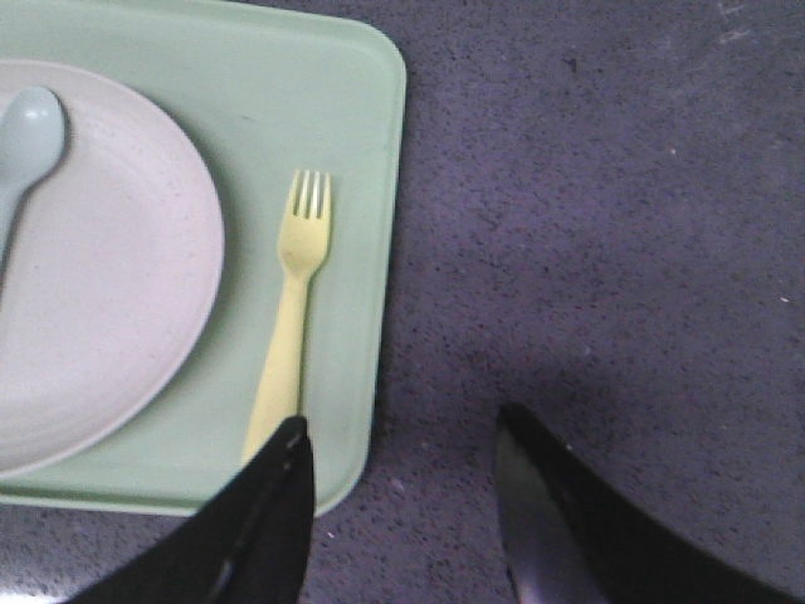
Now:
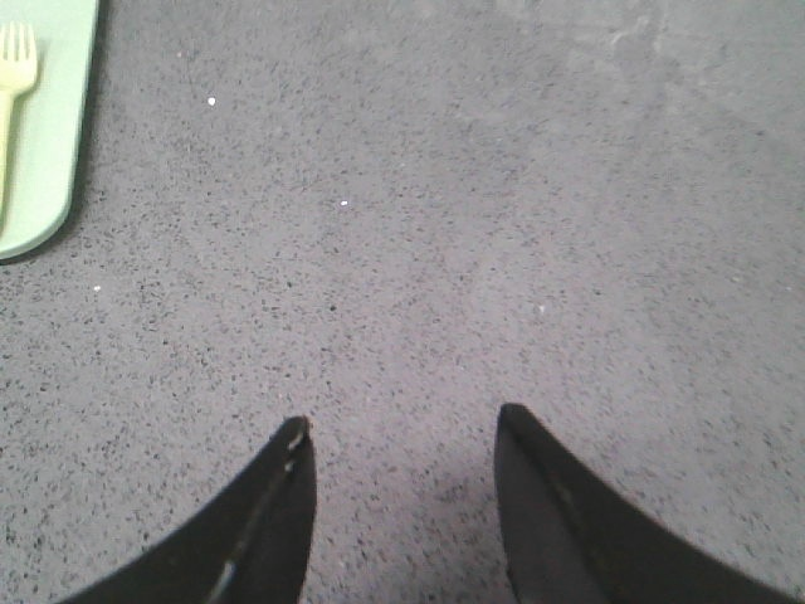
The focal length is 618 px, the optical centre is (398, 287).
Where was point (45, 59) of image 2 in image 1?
[337, 214]
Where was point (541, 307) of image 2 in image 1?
out of view
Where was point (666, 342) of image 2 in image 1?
out of view
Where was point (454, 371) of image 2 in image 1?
out of view
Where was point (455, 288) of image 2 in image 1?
out of view
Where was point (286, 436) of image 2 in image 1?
on the gripper
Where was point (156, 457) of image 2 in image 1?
out of view
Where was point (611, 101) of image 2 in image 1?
out of view
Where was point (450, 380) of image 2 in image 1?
out of view
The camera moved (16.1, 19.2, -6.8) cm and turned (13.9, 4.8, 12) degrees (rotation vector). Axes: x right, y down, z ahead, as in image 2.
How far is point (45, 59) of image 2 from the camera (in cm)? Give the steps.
Same point in image 1: (337, 214)
Lens distortion: small
Without the rotation = (337, 214) rotated by (-13.9, -4.8, -12) degrees = (286, 384)
Disparity in y = 384 − 59 = 325 px
Pixels from centre = 384 − 287 = 97 px
Depth = (focal length × move down − pixels from centre × move ahead) ÷ disparity = (618 × 19.2 − 97 × (-6.8)) ÷ 325 = (11865.6 − (-659.6)) ÷ 325 = 12525.2 ÷ 325 = 38.5 cm
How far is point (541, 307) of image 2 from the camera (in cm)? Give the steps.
Same point in image 1: out of view, so can't triangulate
Depth ≈ 33.8 cm
